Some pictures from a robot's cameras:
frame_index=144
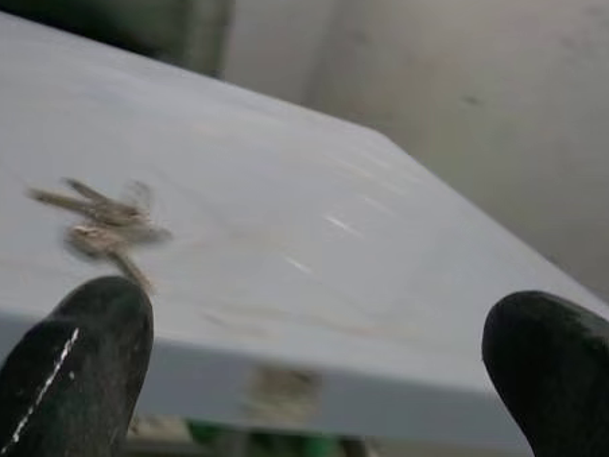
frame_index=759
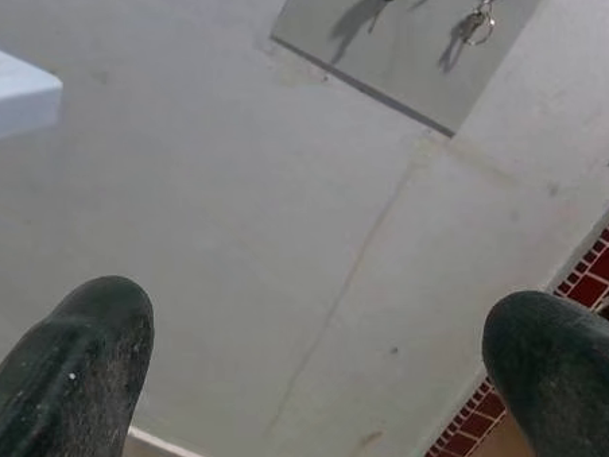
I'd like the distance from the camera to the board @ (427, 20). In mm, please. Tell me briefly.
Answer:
About 708 millimetres from the camera.
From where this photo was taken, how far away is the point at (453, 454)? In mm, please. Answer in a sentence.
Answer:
It's about 938 millimetres away.
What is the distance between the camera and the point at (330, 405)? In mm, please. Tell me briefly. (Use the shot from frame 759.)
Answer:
Somewhere near 930 millimetres.
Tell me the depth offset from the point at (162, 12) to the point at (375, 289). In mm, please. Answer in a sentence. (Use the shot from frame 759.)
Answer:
It's 140 millimetres farther away.
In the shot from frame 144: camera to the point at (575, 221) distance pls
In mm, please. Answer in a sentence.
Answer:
I'd say 834 millimetres.
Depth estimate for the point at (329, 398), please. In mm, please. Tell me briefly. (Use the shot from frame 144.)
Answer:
Estimated at 256 millimetres.
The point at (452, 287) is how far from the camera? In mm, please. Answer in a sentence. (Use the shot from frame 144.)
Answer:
Its depth is about 385 millimetres.
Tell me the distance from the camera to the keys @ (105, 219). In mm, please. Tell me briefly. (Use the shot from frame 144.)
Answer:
279 millimetres.
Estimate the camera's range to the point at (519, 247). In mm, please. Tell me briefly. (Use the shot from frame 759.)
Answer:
Roughly 832 millimetres.
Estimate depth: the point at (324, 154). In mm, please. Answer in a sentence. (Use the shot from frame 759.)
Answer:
It's 778 millimetres away.
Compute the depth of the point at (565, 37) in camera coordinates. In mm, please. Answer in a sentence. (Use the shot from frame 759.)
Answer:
The depth is 722 millimetres.
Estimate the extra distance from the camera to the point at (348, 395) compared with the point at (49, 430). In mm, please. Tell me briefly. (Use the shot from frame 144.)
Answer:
Roughly 201 millimetres.
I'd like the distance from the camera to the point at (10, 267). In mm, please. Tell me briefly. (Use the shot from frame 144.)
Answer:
Estimated at 211 millimetres.
